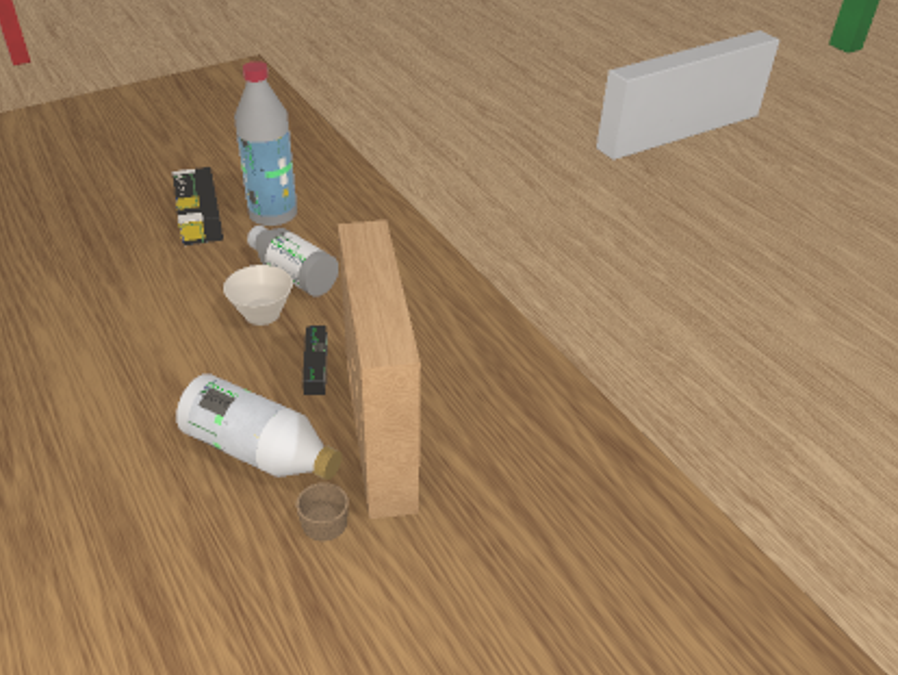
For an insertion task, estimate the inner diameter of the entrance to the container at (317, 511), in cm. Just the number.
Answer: 4.3
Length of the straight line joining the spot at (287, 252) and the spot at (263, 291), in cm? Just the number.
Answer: 5.6
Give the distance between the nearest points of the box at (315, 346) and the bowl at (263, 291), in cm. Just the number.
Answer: 4.2
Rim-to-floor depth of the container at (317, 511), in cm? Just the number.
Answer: 2.7
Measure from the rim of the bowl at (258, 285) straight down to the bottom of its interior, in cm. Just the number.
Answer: 3.7
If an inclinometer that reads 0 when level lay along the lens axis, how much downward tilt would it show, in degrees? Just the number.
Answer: 40
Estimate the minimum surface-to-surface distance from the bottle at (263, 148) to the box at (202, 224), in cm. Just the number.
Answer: 4.0
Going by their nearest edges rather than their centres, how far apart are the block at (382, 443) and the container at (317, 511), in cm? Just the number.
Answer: 1.8
